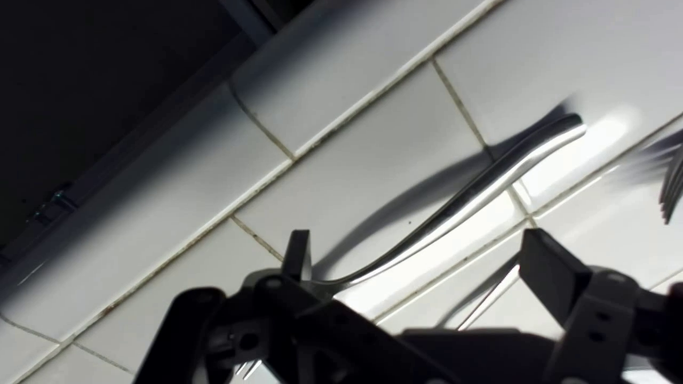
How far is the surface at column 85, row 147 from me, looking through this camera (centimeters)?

~99.1cm.

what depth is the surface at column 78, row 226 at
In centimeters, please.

~17.8cm.

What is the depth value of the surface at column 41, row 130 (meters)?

~0.965m.

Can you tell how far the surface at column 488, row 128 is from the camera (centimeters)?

~18.0cm.

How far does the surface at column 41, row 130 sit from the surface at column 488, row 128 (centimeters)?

~113.6cm.

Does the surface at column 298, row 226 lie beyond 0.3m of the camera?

No.

